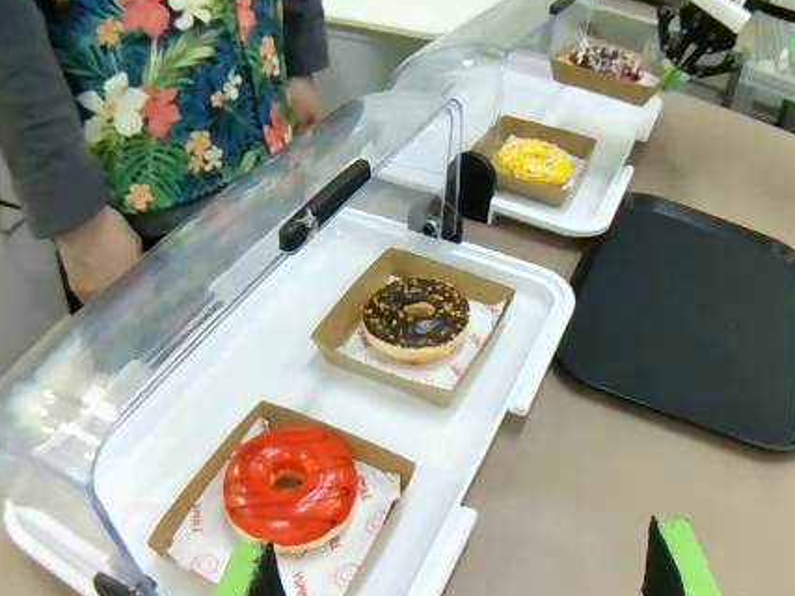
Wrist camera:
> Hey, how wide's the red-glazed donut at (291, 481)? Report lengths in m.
0.091 metres
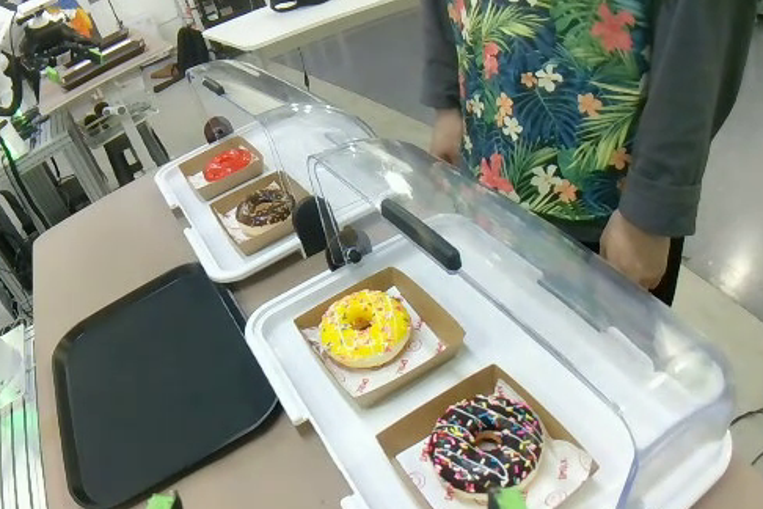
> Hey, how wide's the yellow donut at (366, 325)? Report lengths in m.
0.092 metres
